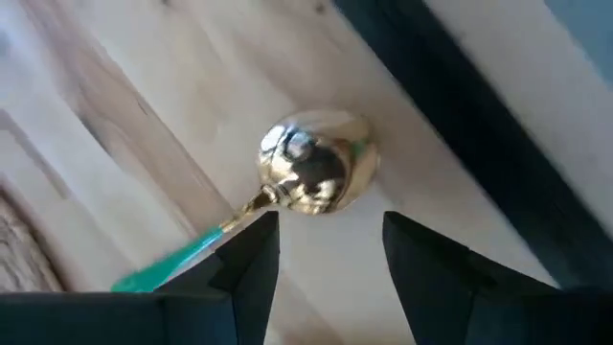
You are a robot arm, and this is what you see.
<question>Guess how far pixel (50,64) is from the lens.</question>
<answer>It's roughly 6.5 in from the lens.</answer>
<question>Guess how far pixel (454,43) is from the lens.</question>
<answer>It's roughly 4.1 in from the lens.</answer>
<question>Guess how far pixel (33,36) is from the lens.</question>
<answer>It's roughly 6.5 in from the lens.</answer>
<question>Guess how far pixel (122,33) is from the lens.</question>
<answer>It's roughly 5.7 in from the lens.</answer>
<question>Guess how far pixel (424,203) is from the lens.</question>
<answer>It's roughly 4.8 in from the lens.</answer>
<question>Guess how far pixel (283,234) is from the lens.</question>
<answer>It's roughly 5.8 in from the lens.</answer>
